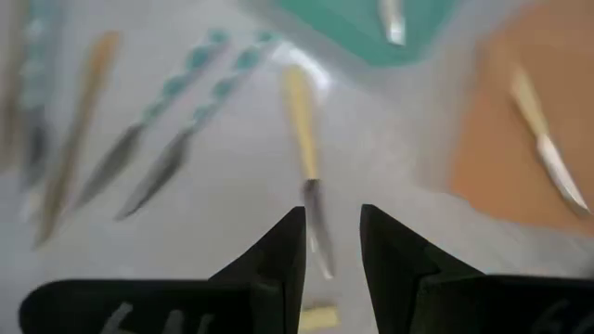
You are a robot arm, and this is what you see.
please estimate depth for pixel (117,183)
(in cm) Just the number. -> 30.1
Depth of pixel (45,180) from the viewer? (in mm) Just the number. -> 296
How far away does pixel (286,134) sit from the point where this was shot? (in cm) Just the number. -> 30.5
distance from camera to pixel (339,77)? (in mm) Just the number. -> 301
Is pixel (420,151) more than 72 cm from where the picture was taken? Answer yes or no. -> No
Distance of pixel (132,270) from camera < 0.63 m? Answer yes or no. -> Yes
